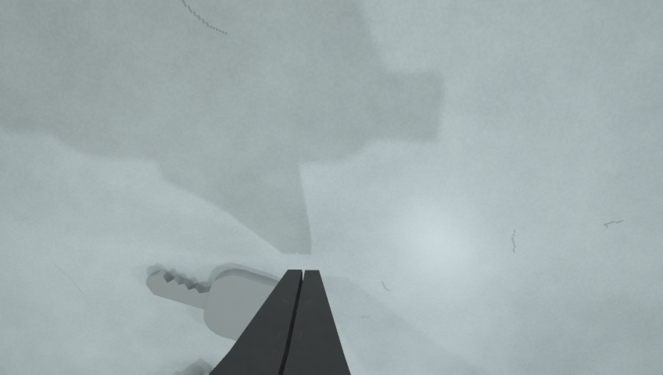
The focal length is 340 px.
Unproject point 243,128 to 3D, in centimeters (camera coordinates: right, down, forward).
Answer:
(-2.3, -1.6, 9.0)

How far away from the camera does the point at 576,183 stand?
0.303 ft

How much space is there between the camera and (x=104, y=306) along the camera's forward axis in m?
0.12

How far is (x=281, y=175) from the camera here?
95 mm

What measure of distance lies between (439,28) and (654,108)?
57 millimetres

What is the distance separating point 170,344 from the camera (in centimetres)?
12.4

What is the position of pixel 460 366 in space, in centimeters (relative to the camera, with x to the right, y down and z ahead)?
(4.6, 6.3, 12.1)

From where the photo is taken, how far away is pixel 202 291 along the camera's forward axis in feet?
0.36

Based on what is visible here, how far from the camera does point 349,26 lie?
0.08 metres

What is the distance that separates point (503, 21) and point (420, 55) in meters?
0.02

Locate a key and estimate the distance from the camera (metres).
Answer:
(218, 299), 0.110 metres

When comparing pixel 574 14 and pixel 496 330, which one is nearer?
pixel 574 14

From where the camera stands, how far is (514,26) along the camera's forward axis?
0.08 meters

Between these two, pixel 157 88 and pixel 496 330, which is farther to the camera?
pixel 496 330

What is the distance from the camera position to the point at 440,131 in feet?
0.29

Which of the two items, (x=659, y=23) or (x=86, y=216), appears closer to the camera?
(x=659, y=23)

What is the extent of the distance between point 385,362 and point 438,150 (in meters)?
0.08

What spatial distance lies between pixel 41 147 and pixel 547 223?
14.4cm
